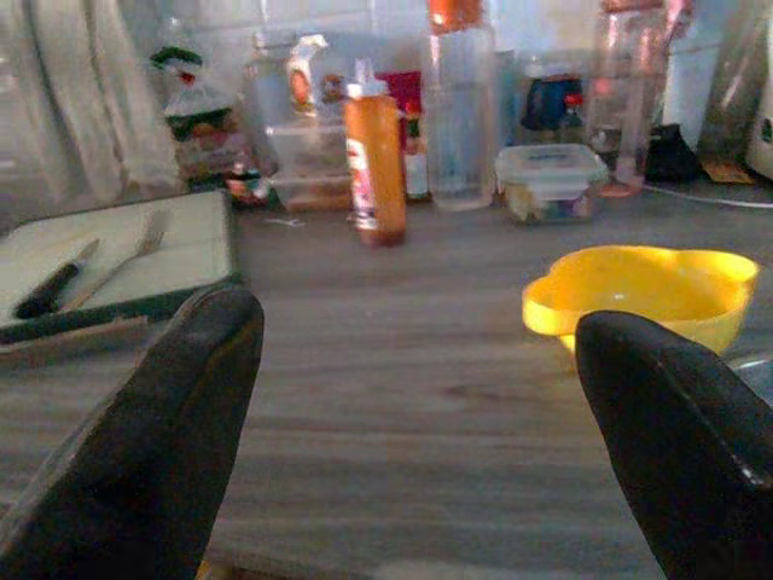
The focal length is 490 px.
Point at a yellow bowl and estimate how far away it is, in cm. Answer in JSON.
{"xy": [641, 290], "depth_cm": 31.6}
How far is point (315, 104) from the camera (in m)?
0.70
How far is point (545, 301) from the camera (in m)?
0.29
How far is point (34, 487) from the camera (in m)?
0.05
